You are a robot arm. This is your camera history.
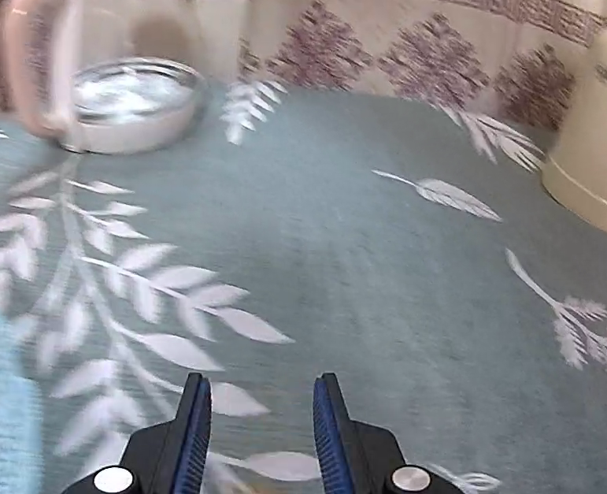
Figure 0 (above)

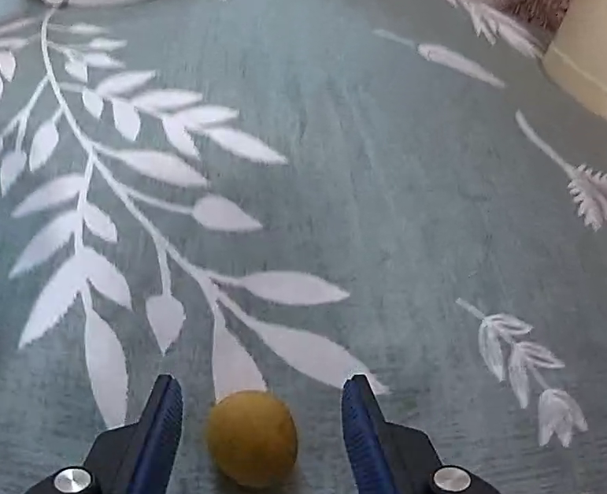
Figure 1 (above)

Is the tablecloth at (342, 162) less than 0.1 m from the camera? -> no
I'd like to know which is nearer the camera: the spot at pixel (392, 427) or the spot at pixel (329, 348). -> spot at pixel (392, 427)
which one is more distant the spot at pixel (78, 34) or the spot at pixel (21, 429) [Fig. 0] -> spot at pixel (78, 34)
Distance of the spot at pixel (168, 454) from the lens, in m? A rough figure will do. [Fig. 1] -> 0.10
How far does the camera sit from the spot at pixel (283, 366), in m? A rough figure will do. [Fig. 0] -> 0.25
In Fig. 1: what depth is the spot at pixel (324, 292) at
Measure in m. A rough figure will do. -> 0.18
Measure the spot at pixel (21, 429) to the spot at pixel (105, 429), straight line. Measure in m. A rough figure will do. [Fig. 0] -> 0.06
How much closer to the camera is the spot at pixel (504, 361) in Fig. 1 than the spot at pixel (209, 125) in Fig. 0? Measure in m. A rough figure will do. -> 0.28
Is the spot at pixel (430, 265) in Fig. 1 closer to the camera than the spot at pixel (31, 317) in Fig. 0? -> yes
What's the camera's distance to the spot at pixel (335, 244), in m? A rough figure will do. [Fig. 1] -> 0.20
